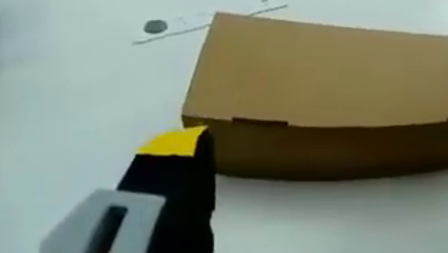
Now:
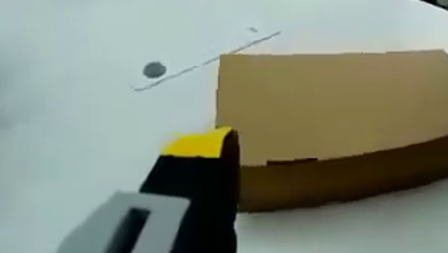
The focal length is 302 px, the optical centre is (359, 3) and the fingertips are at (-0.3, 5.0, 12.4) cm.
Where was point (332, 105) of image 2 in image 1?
[320, 74]
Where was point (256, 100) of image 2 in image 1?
[244, 60]
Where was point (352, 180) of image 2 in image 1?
[344, 158]
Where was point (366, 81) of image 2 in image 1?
[360, 54]
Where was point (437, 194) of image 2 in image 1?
[436, 185]
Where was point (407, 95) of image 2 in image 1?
[400, 74]
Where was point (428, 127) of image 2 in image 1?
[421, 112]
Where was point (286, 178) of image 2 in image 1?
[272, 146]
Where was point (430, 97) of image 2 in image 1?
[426, 81]
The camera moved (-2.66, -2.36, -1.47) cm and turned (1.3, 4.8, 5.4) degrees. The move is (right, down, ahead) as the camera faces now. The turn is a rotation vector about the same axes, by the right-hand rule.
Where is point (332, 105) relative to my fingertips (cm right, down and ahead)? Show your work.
In image 1: (320, 74)
Lens distortion: small
With the camera's turn undone = (320, 74) rotated by (-1.3, -4.8, -5.4) degrees = (301, 87)
Disparity in x = 301 - 332 = -31 px
Pixels from centre = 301 - 359 = -58 px
Depth = (focal length * move right - pixels from centre * move ahead) / disparity = (302 * (-2.66) - (-58) * (-1.47)) / (-31) = (-803.32 - 85.26) / (-31) = -888.58 / (-31) = 28.7 cm
Right of the camera ≈ -2.7 cm
Down from the camera ≈ 10.1 cm
From the fingertips = (right, down, depth) - fingertips = (-2.7, 10.1, 28.7) - (-0.3, 5.0, 12.4) = (-2.4, 5.1, 16.3) cm
Between the fingers? no
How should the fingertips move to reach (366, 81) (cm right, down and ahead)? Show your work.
In image 1: (360, 54)
Lens distortion: small
With the camera's turn undone = (360, 54) rotated by (-1.3, -4.8, -5.4) degrees = (340, 62)
Disparity in x = 340 - 366 = -26 px
Pixels from centre = 340 - 359 = -19 px
Depth = (focal length * move right - pixels from centre * move ahead) / disparity = (302 * (-2.66) - (-19) * (-1.47)) / (-26) = (-803.32 - 27.93) / (-26) = -831.25 / (-26) = 32.0 cm
Right of the camera = (x - centre x) * depth / focal length = (366 - 359) * 32.0 / 302 = 0.7 cm
Down from the camera = (y - centre y) * depth / focal length = (81 - 3) * 32.0 / 302 = 8.3 cm
From the fingertips = (right, down, depth) - fingertips = (0.7, 8.3, 32.0) - (-0.3, 5.0, 12.4) = (1.0, 3.3, 19.6) cm
Between the fingers? no
